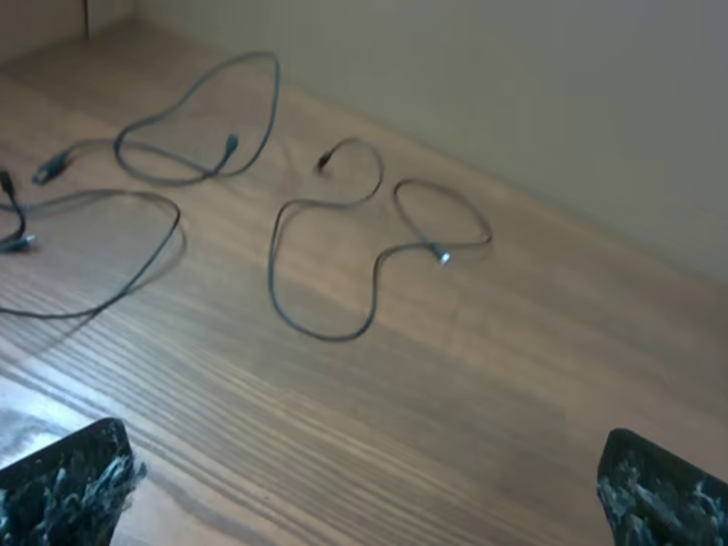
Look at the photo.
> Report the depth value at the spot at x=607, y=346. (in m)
0.615 m
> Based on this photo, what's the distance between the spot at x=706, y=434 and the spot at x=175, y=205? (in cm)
66.7 cm
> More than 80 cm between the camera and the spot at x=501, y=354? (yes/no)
No
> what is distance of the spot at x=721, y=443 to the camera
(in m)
0.565 m
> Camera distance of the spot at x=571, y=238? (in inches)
29.7 in
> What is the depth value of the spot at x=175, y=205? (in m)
0.548 m
